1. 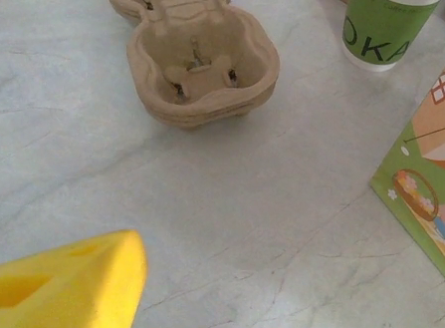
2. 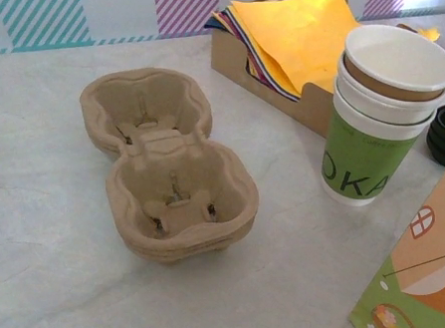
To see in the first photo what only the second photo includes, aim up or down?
up

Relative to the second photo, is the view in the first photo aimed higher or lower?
lower

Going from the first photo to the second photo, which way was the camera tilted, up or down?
up

